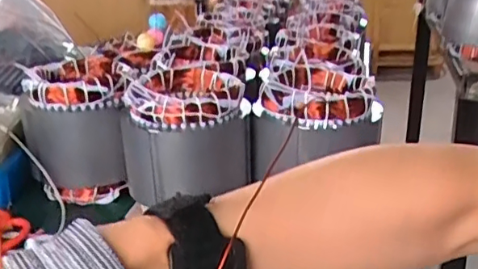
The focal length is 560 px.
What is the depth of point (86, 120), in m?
0.69
